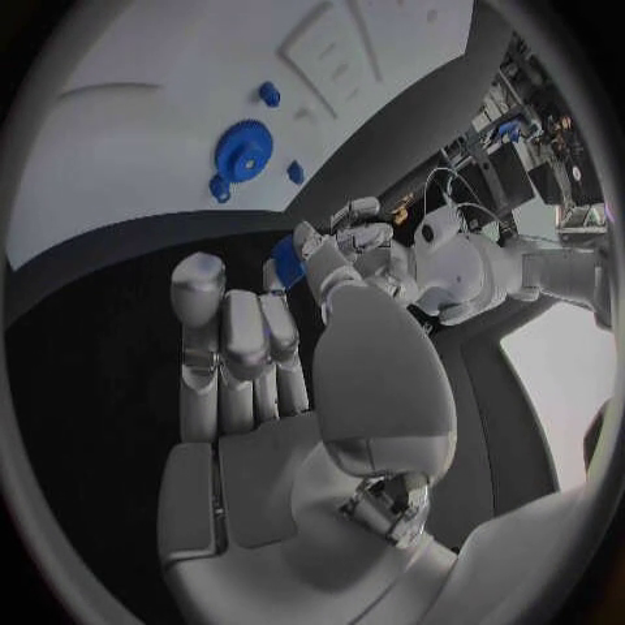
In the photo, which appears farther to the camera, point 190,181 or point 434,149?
point 434,149

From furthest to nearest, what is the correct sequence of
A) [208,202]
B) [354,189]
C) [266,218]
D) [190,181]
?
[354,189]
[266,218]
[208,202]
[190,181]

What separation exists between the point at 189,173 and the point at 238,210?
114 mm

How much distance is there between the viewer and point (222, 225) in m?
0.248

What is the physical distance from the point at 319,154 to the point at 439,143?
18.07 inches

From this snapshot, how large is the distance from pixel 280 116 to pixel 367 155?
0.239m

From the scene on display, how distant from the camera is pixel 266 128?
0.441ft

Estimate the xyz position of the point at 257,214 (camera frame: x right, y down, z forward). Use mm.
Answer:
(-88, -137, 282)

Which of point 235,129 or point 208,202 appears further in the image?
point 208,202

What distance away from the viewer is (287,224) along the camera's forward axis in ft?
1.304

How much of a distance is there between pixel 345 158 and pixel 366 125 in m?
0.067

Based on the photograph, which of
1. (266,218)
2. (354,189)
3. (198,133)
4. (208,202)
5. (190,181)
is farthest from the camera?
(354,189)

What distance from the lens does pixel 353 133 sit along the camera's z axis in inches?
8.37

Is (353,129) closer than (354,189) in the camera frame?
Yes

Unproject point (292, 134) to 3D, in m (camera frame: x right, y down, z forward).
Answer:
(-0.017, -0.164, 0.163)

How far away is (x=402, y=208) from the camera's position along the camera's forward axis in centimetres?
159.7

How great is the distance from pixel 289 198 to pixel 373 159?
204 mm

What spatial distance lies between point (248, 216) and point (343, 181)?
22.0 centimetres

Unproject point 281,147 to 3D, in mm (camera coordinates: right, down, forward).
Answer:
(-30, -157, 174)

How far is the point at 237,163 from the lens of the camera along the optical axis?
0.135 meters

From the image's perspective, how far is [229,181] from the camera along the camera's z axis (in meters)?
0.156

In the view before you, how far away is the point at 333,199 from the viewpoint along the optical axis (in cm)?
41.0

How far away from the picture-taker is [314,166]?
0.786 ft
